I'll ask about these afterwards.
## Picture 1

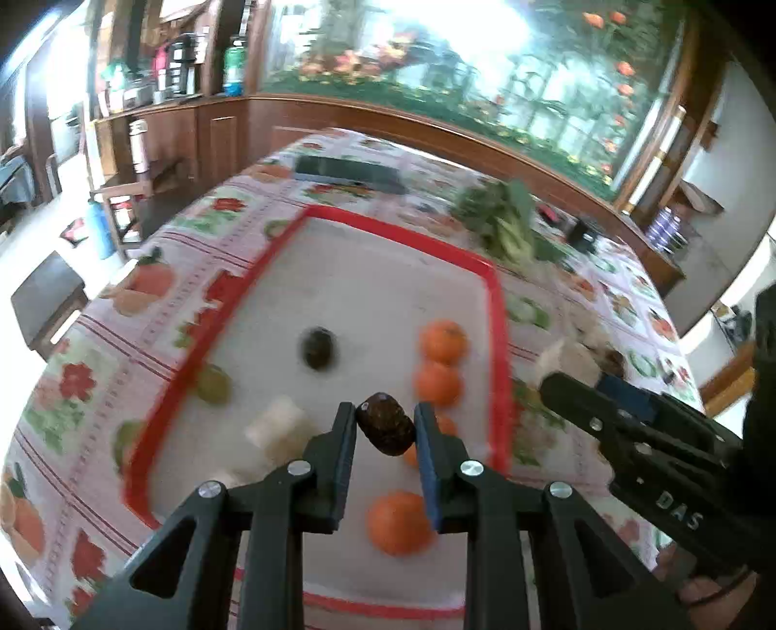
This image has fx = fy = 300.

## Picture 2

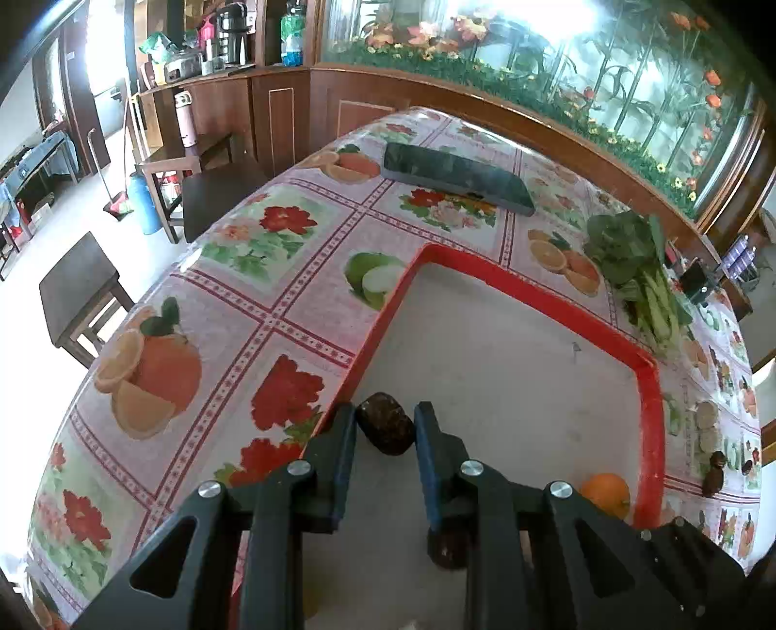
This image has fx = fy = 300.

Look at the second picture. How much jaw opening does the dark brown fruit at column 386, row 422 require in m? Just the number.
0.019

